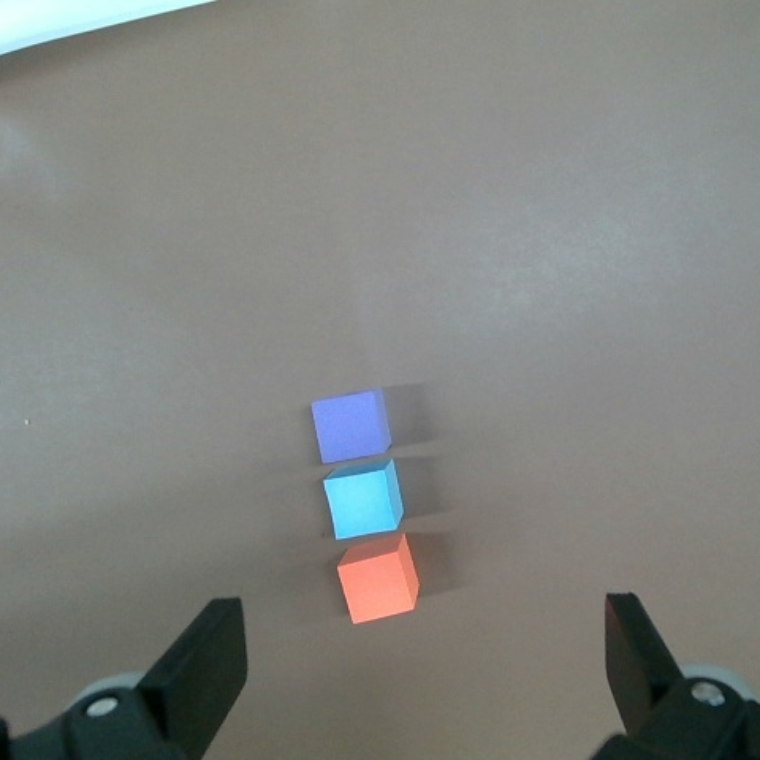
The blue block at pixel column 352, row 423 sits 0.426m from the gripper's fingertips.
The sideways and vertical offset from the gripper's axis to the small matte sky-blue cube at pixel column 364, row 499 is 0.082m to the left and 0.101m down.
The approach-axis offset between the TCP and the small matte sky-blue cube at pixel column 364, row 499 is 0.416m.
